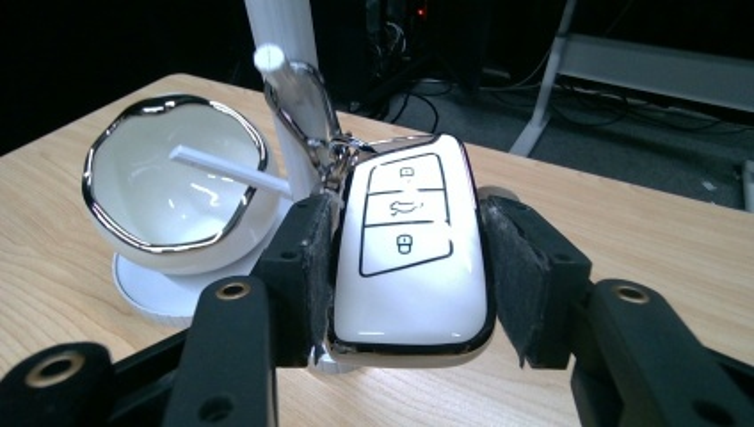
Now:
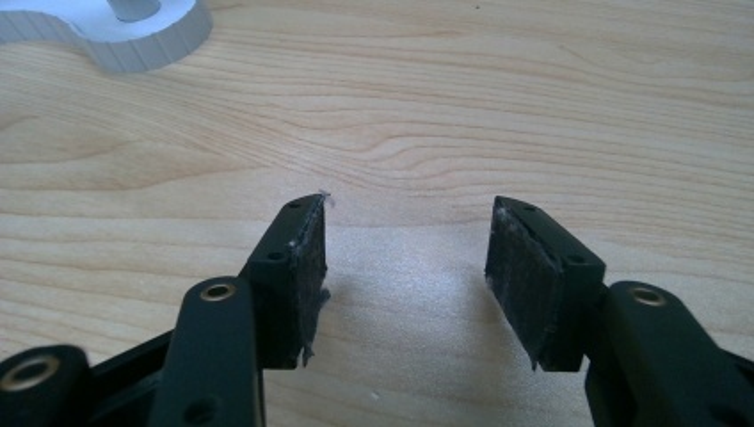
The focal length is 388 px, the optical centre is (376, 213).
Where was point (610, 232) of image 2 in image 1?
out of view
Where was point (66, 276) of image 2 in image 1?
out of view
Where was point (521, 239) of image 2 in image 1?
on the gripper
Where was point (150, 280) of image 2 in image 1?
out of view
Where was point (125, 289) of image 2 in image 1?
out of view
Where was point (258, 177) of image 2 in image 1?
out of view
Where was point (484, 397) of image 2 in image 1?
out of view
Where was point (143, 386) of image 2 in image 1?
on the gripper
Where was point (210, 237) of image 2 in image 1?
out of view
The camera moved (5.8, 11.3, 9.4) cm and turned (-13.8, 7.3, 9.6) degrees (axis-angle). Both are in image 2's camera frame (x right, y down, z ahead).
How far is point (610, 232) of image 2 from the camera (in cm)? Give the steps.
Match in image 1: out of view, so can't triangulate
Estimated depth ≈ 12.1 cm
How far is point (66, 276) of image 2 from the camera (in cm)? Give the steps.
Match in image 1: out of view, so can't triangulate
Estimated depth ≈ 12.1 cm
